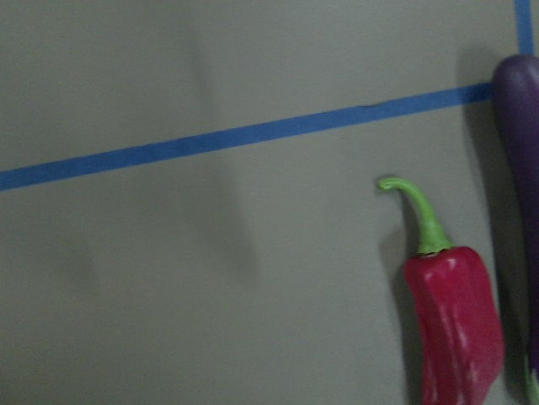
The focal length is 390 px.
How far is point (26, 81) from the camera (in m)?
0.202
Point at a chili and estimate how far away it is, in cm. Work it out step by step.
Position in the image: (455, 330)
Endpoints: (412, 295), (489, 279)
Size in the image = √((489 − 412)² + (295 − 279)²) = 79 px
True size ≈ 4.3 cm
Depth = focal length × true size ÷ size in the image = 390 × 4.3 ÷ 79 = 21.2 cm
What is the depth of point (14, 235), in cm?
21.1
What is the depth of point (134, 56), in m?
0.206
